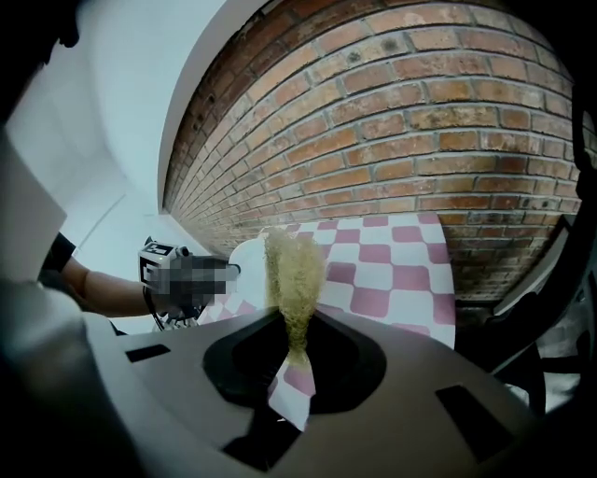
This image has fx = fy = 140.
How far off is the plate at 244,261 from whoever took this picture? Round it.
26 cm
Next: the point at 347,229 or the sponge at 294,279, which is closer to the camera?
the sponge at 294,279
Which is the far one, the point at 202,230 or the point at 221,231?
the point at 202,230
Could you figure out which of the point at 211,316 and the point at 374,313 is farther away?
the point at 211,316
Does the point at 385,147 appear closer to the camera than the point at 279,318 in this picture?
no
